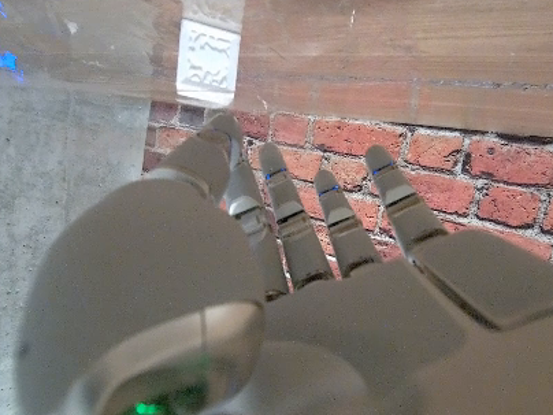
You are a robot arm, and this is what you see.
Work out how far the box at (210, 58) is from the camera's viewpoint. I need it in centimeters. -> Looks like 28.1 cm.
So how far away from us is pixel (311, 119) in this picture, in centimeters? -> Around 66.5 cm.
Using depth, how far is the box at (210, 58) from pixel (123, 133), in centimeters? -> 74.2 cm
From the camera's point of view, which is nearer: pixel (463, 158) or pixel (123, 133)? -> Pixel (463, 158) is the nearer one.
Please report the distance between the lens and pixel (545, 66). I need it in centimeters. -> The camera is 24.3 cm from pixel (545, 66).
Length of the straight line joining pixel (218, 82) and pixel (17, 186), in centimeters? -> About 68.0 cm, straight-line.
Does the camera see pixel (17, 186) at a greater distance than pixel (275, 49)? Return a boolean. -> True
